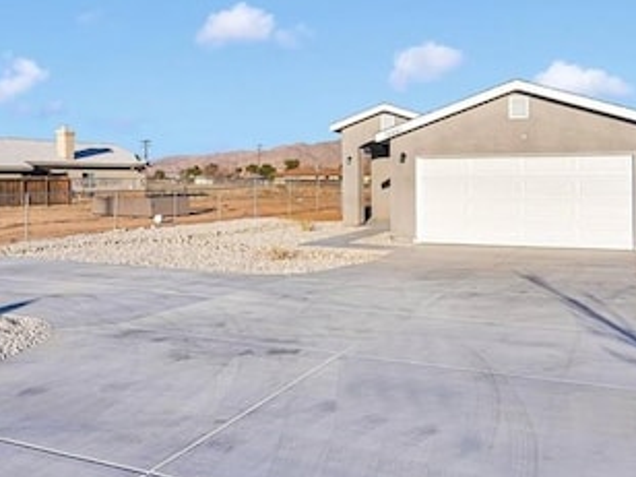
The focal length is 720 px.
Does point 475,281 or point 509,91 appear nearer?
point 475,281

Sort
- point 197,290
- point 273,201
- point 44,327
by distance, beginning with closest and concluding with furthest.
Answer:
point 44,327
point 197,290
point 273,201

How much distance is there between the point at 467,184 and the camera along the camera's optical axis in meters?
16.5

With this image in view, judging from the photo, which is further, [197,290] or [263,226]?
[263,226]

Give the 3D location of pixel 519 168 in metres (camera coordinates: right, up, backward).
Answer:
(4.54, 1.60, -15.98)

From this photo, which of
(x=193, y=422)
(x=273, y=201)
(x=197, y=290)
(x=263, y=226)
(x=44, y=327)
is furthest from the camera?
(x=273, y=201)

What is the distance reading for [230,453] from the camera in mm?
4515

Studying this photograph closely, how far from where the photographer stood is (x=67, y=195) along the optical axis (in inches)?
1589

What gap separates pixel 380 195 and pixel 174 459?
1947 cm

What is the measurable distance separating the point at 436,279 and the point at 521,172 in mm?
5885

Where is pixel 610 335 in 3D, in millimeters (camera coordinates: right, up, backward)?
(3019, -987, -7462)

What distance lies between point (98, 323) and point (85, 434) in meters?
3.53

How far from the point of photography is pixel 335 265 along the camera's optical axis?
13.2 m

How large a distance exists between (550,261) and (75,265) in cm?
883

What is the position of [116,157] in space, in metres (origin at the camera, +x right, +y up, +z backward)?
(-14.43, 5.85, -51.31)

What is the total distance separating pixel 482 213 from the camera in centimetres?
1643

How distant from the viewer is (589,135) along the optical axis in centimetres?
1532

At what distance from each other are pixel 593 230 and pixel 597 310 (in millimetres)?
7221

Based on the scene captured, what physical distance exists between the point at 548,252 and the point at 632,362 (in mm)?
8713

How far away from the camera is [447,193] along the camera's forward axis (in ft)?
54.9

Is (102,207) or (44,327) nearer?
(44,327)

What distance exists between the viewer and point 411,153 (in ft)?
56.3

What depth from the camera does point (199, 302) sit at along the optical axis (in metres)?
9.44
